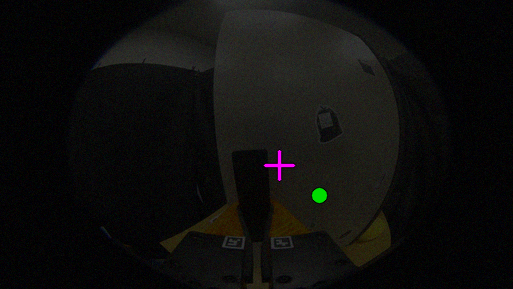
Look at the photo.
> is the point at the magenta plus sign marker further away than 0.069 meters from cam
yep
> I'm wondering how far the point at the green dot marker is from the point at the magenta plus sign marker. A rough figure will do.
0.08 meters
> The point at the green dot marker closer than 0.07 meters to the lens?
nope
